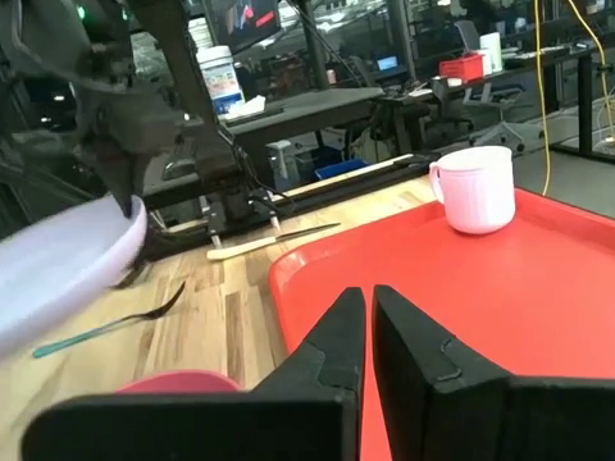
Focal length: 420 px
> How far is the spot at pixel column 24, row 419 to the spot at pixel column 199, row 387?
(A) 0.155 metres (B) 0.255 metres
(B)
> How far is the spot at pixel column 442, row 421 to the spot at pixel column 50, row 319?
(A) 0.317 metres (B) 0.196 metres
(A)
> How far is the spot at pixel column 265, row 150 to the spot at pixel column 313, row 247?
(A) 1.038 metres (B) 3.114 metres (C) 0.599 metres (D) 1.798 metres
(C)
> Is the gap between the camera and the spot at pixel column 199, row 387 smaller than 0.14 metres?
(A) No (B) Yes
(A)
> i need the depth for the spot at pixel column 50, row 319
(A) 0.586 metres (B) 0.297 metres
(B)
> How far away from the viewer does the spot at pixel column 442, row 421 sit?
(A) 0.116 metres (B) 0.024 metres (C) 0.053 metres
(C)
> distance camera the spot at pixel column 265, row 150
(A) 0.589 metres (B) 3.904 metres (C) 1.106 metres (D) 2.078 metres
(C)
